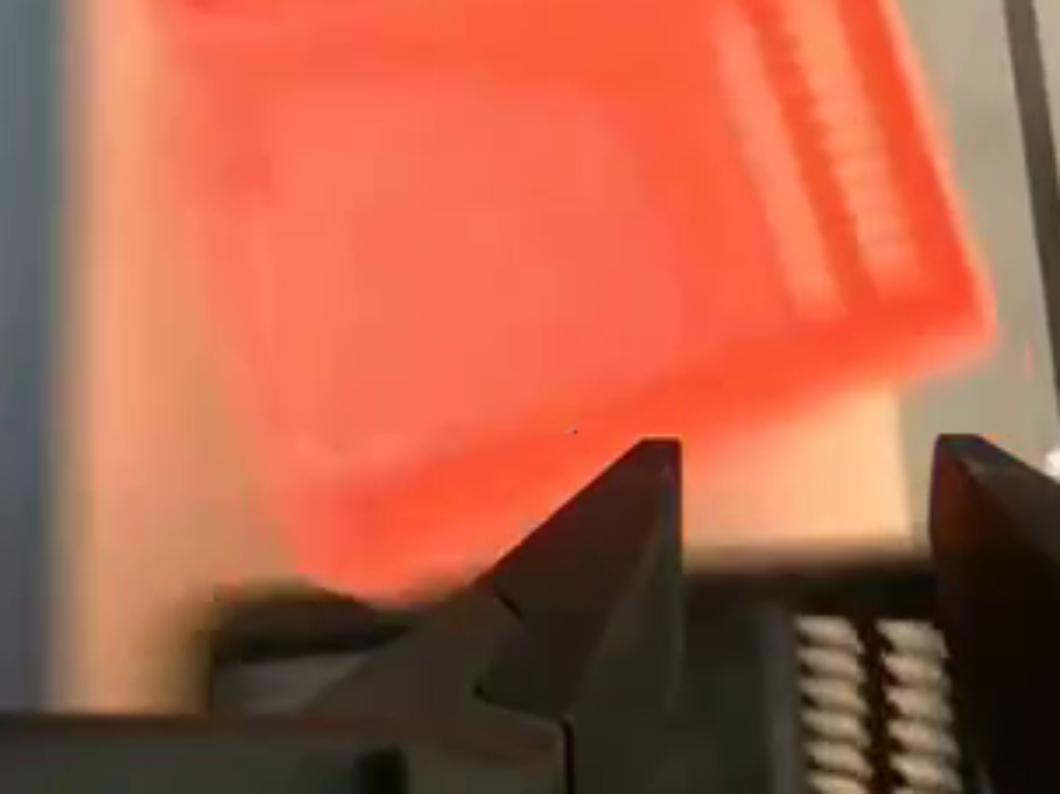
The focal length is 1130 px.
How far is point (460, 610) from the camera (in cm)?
6.9
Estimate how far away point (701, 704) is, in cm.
24.7
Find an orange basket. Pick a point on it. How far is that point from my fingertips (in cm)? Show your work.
Where the fingertips would meet: pixel (804, 478), depth ≈ 10.9 cm
Orange basket: pixel (550, 176), depth ≈ 25.6 cm
Ahead = object depth − fingertip depth = 25.6 − 10.9 = 14.7 cm
Right of the fingertips ≈ -4.3 cm
Down from the fingertips ≈ -4.3 cm
Distance = √(ahead² + right² + down²) = √(14.7² + (-4.3)² + (-4.3)²) = 15.9 cm
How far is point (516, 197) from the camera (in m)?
0.250
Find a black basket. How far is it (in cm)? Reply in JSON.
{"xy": [739, 757], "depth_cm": 25.0}
